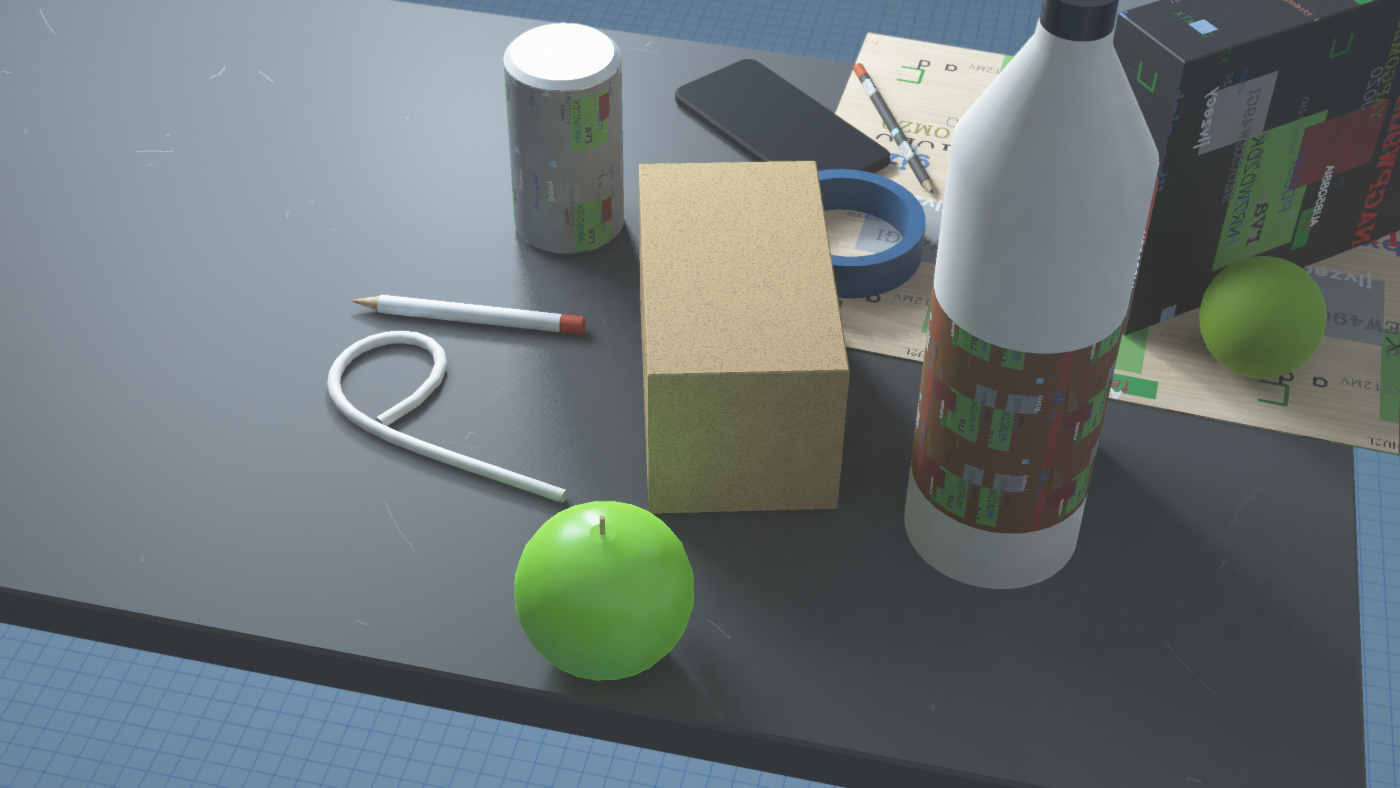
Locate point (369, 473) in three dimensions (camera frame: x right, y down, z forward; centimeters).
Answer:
(-17.2, 4.1, 98.5)

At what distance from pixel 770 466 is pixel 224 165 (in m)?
0.446

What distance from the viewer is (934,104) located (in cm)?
124.0

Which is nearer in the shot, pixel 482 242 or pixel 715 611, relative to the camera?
pixel 715 611

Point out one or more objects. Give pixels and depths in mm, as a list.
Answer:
- pen [475,314]: 1067 mm

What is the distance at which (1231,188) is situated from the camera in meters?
1.033

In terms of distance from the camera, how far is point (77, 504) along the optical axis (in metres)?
0.966

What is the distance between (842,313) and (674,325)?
183 mm

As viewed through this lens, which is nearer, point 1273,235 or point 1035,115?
point 1035,115

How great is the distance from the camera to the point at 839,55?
301.9cm

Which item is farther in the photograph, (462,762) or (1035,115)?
(462,762)

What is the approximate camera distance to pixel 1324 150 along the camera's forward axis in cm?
105.4

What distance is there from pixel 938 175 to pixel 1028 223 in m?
0.406

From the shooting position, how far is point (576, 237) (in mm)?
1108

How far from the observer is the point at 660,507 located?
961 millimetres

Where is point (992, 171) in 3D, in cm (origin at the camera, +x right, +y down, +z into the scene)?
(12.1, -9.2, 78.2)

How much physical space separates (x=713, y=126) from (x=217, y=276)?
326mm

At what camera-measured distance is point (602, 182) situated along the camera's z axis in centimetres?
109.1
